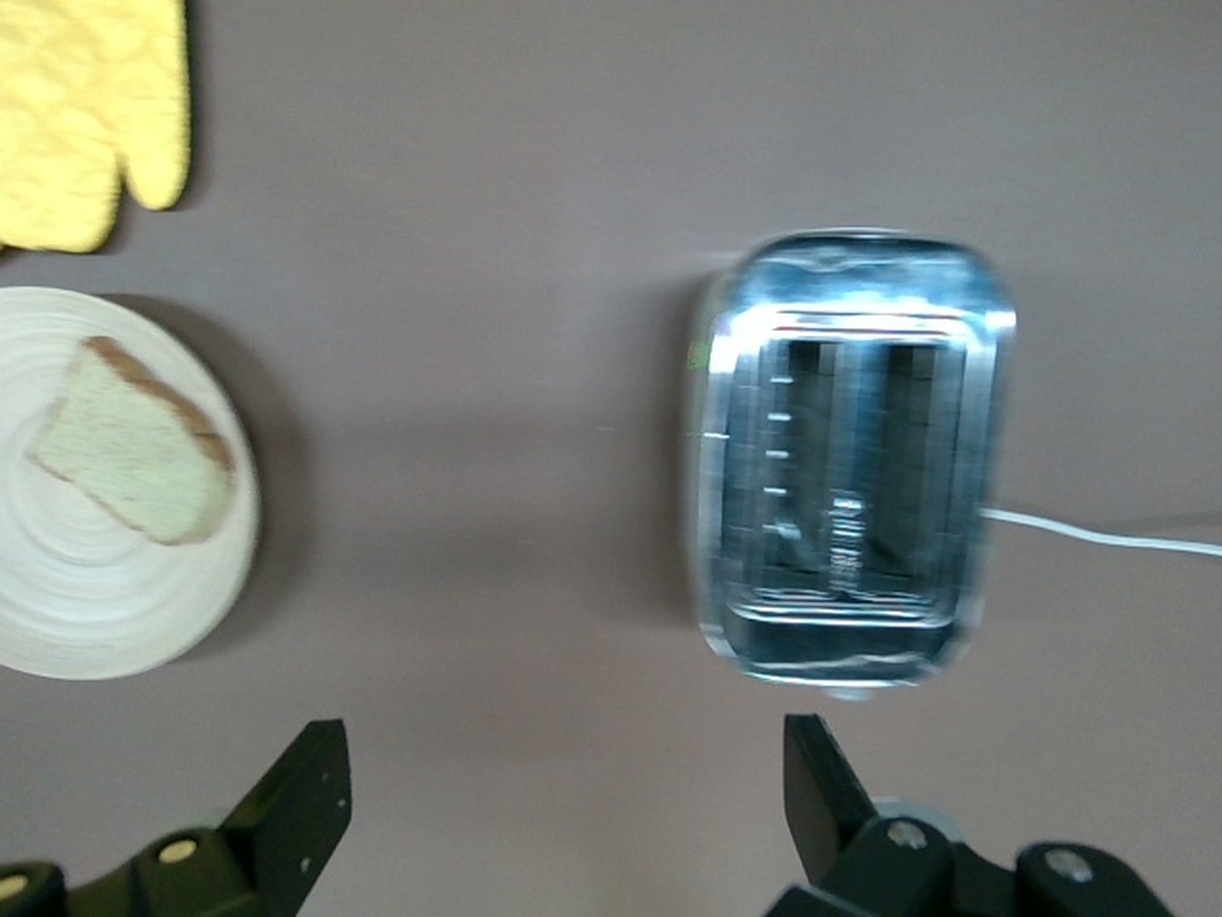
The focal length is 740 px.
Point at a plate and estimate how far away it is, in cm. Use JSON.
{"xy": [100, 602], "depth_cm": 59.2}
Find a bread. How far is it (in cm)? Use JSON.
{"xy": [125, 438], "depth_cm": 55.2}
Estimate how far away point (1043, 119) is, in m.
0.523
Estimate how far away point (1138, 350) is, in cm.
54.9
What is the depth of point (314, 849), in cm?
13.2
